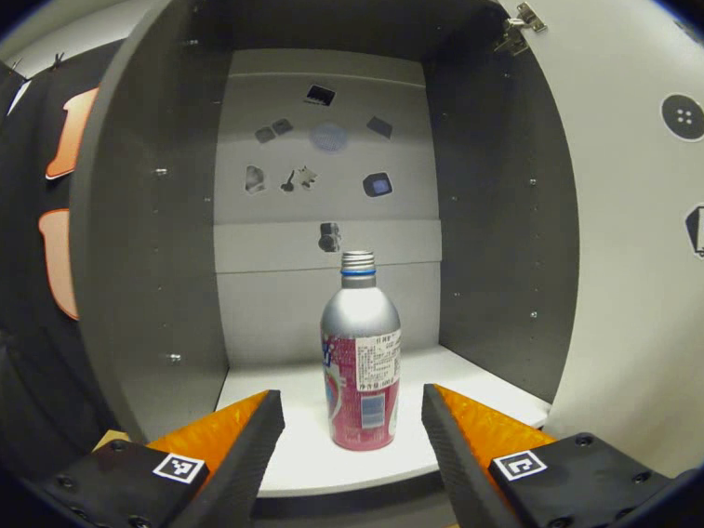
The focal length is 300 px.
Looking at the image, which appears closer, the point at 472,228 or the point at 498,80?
the point at 498,80

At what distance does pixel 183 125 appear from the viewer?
0.766 feet

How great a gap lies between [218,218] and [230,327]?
0.616 feet

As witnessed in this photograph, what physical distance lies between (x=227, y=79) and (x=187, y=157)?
274 millimetres

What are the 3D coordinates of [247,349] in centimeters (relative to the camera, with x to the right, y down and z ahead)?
(-16.2, 15.3, 42.7)

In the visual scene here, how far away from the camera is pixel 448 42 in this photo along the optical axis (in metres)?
0.36

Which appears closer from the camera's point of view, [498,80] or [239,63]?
[498,80]

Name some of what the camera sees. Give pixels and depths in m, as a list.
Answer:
- white shelf (314, 459): 0.214 m

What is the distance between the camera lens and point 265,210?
0.43 meters

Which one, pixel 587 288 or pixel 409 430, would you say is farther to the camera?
pixel 409 430

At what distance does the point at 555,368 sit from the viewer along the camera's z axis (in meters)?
0.24

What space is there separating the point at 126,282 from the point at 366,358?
6.85 inches

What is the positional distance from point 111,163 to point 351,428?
28.2cm

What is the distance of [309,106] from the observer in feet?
1.43

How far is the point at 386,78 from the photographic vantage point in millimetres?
457

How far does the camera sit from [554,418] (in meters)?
0.22

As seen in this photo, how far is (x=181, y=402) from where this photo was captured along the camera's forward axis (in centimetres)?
19.8

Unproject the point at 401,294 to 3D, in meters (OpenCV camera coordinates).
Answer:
(0.081, 0.056, 0.479)
